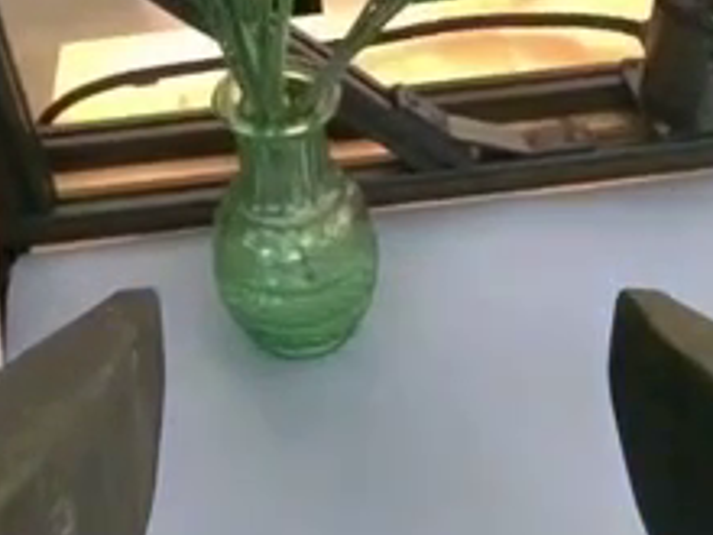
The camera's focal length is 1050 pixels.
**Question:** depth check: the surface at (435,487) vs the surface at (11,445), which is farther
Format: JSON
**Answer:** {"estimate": "surface at (435,487)"}

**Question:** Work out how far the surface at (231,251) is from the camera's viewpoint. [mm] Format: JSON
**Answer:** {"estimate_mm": 439}

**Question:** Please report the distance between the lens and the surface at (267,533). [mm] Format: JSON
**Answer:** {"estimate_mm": 424}

